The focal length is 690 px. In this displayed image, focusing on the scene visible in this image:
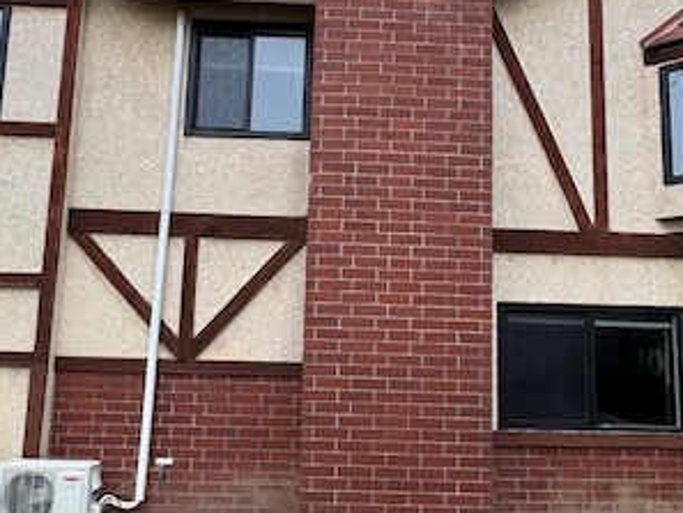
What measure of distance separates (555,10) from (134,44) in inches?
176

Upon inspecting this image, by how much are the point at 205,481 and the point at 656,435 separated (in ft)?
14.5

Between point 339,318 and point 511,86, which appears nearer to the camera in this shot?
point 339,318

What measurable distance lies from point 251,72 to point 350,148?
5.68 feet

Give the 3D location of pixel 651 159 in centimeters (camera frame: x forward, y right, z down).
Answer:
(721, 325, -101)

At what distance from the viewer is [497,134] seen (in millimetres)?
7194

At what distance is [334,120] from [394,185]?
31.4 inches

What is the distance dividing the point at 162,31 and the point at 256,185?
6.26ft

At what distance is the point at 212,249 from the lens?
6824 millimetres

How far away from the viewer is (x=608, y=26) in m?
7.44

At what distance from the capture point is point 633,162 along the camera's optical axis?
722 centimetres

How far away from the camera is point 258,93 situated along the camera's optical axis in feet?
23.6

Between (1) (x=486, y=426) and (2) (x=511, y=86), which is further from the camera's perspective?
(2) (x=511, y=86)

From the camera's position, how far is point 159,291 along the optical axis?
6.64 metres

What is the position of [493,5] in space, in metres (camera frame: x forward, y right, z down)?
(6.95, 1.53, -2.52)

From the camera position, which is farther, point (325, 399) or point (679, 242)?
point (679, 242)

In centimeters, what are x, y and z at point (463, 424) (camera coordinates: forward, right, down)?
(587, 104, 144)

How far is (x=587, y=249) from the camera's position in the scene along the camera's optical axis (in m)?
7.03

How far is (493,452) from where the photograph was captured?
637 centimetres

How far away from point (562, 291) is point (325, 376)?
270cm

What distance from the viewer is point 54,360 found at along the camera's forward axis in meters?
6.55
